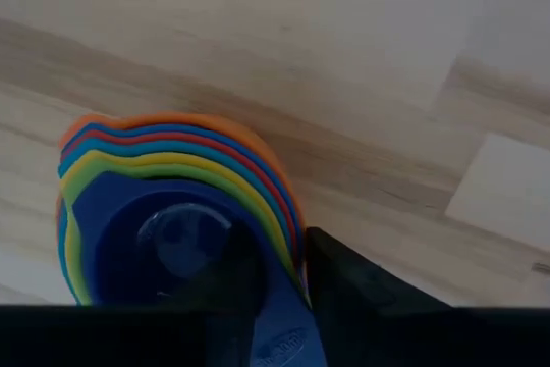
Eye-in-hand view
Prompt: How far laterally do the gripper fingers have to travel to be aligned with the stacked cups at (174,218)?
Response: Left 3.7 cm

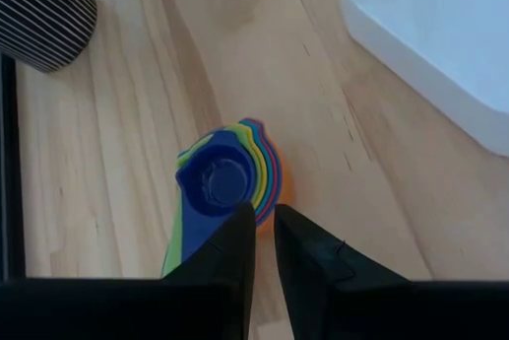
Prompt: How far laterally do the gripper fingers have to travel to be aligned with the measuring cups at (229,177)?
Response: Left 1.9 cm

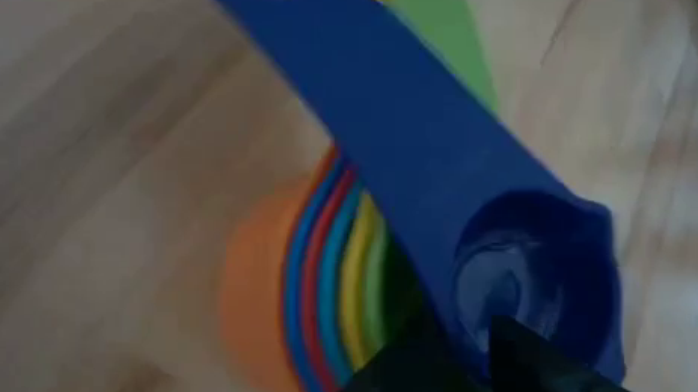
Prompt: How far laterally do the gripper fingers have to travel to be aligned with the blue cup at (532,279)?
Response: Right 1.7 cm

